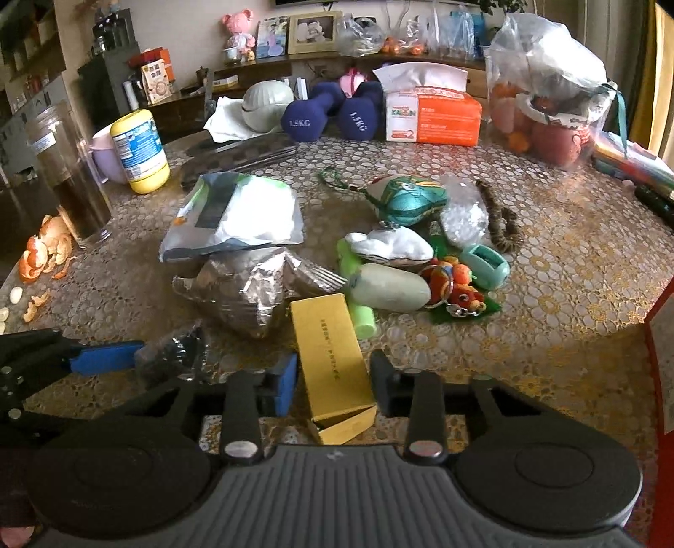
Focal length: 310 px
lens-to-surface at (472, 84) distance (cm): 117.8
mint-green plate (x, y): not visible
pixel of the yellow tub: (141, 148)
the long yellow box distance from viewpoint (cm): 12.8
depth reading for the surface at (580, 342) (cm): 16.7
